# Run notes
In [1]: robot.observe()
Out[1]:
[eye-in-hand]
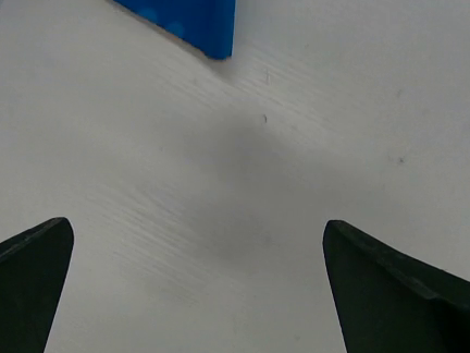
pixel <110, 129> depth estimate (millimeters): 291
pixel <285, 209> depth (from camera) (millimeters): 300
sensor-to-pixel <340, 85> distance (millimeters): 290
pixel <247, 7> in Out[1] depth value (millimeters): 284
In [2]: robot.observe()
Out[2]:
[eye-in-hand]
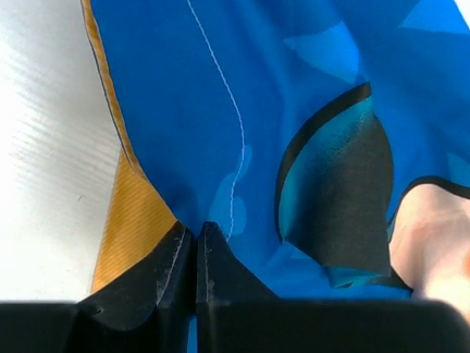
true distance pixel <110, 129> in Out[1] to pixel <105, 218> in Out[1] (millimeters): 63
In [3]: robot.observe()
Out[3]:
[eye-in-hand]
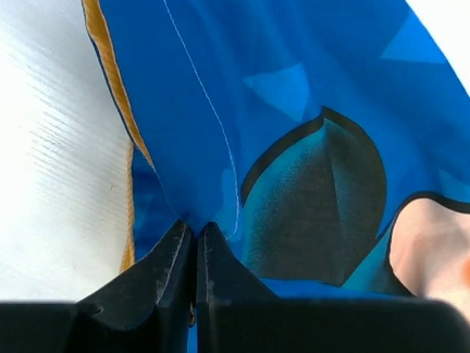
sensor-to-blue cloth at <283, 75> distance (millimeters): 231
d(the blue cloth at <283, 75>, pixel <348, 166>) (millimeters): 72
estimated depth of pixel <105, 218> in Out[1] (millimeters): 299
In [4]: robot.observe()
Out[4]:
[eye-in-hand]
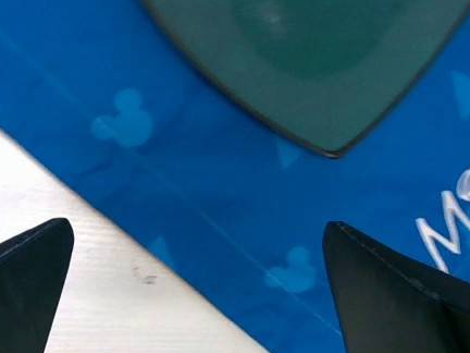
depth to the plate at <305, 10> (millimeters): 261
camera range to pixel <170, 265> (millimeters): 284
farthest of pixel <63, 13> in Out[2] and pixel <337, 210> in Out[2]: pixel <337, 210> in Out[2]
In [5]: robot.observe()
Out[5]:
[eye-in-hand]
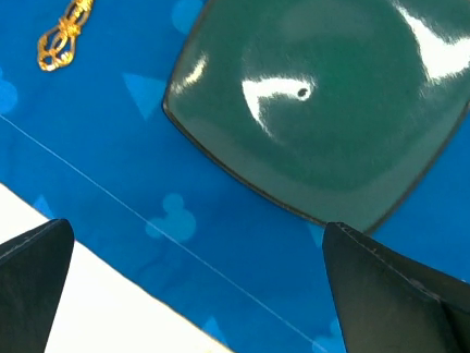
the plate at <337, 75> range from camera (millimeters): 291
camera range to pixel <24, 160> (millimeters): 296
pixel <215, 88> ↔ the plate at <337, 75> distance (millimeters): 83
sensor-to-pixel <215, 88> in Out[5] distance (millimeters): 282
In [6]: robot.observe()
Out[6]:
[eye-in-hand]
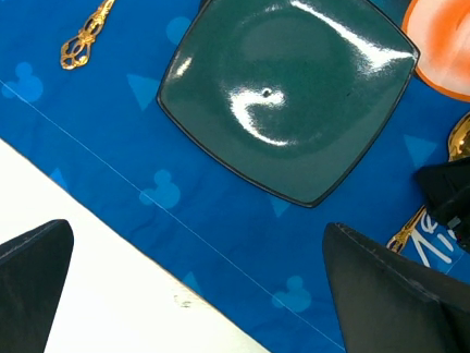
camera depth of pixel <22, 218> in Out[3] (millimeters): 231
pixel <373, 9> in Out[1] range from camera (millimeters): 285
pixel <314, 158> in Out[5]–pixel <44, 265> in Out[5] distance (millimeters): 207
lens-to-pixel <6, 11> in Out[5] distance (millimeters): 283
